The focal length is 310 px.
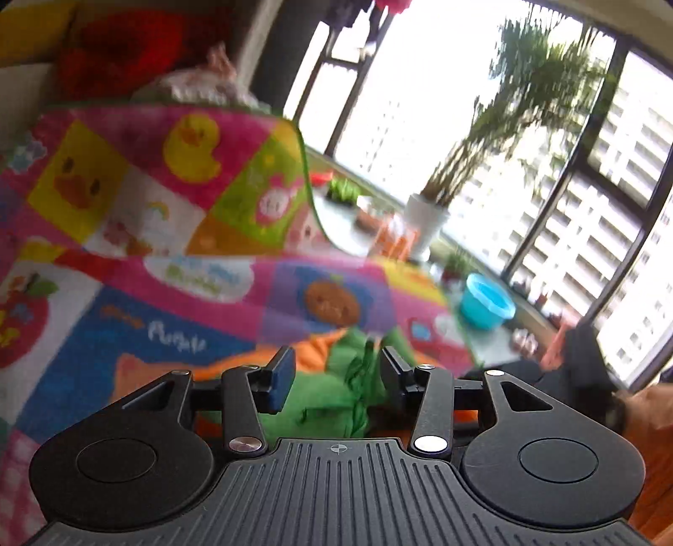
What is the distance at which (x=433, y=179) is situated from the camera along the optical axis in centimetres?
190.9

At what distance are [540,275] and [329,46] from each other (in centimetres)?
299.6

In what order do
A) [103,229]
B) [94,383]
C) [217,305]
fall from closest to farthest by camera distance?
1. [94,383]
2. [217,305]
3. [103,229]

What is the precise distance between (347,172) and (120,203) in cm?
247.8

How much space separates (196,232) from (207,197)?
7.5cm

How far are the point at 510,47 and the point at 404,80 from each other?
1096 millimetres

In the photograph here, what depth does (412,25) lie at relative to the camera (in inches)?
81.44

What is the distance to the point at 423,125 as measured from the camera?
7.631ft

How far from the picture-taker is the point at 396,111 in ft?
8.03

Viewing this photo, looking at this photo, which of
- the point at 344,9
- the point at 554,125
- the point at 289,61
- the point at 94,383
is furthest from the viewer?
the point at 344,9

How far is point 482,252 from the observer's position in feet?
6.97

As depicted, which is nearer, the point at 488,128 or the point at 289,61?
the point at 289,61

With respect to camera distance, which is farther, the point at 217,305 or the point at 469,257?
the point at 469,257

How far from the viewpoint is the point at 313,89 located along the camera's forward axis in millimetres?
3001

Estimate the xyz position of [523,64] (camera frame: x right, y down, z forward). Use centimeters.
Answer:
(115.6, -132.5, 136.6)

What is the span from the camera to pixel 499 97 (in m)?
1.56

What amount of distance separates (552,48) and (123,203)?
7.320ft

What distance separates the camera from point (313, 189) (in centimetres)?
258.3

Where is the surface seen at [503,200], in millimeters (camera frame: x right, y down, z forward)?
(1149, -533, 1919)

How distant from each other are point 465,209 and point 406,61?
1441 mm

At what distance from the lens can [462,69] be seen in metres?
1.94

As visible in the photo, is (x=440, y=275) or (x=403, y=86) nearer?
(x=440, y=275)

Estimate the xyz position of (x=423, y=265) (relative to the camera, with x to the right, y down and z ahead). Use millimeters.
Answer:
(582, -81, 2082)
